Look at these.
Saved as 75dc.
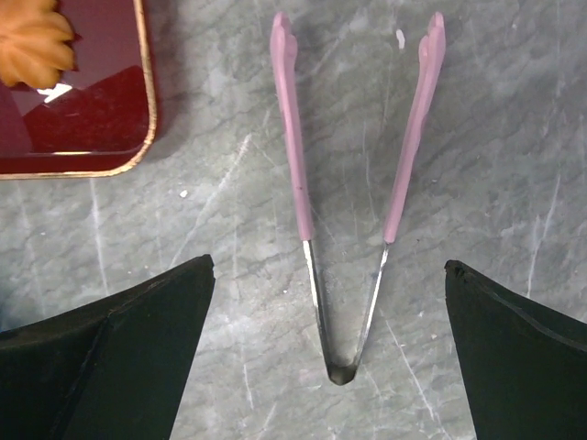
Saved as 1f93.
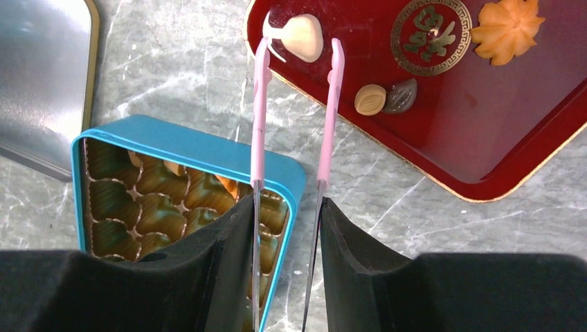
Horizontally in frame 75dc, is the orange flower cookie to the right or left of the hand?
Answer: left
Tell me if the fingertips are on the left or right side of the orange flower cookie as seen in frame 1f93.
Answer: left
